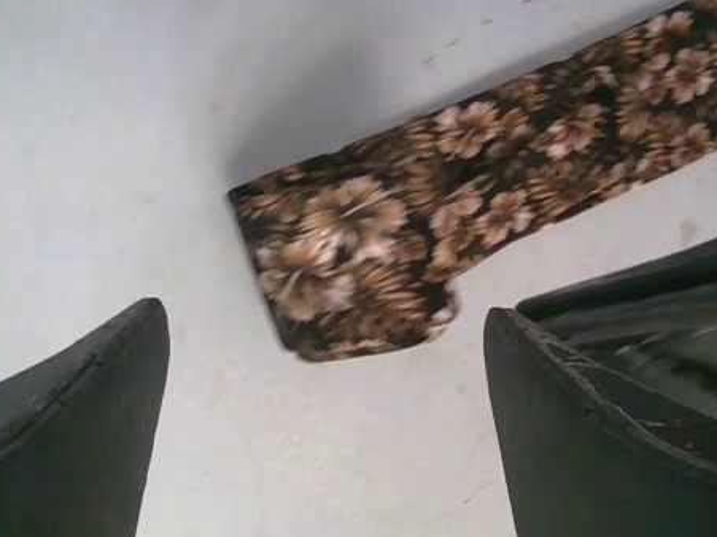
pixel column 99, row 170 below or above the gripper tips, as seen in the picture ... above
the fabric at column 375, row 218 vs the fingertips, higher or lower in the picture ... higher
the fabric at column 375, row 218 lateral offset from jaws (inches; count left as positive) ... -0.6
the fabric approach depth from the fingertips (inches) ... 2.1
